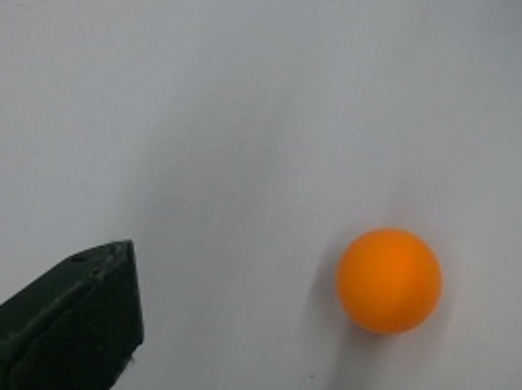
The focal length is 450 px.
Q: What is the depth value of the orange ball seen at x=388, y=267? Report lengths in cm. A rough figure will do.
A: 15
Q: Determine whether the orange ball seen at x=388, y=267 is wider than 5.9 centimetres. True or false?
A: false
